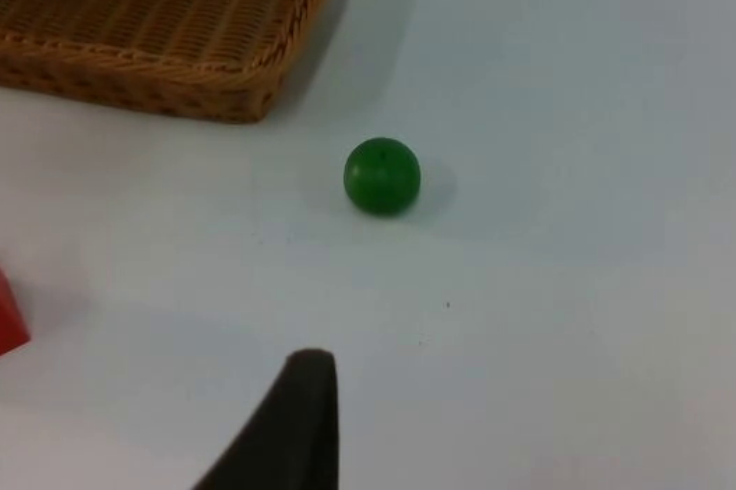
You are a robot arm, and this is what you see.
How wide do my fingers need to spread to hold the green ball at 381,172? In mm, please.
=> 41 mm
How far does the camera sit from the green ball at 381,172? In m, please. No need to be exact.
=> 0.45 m
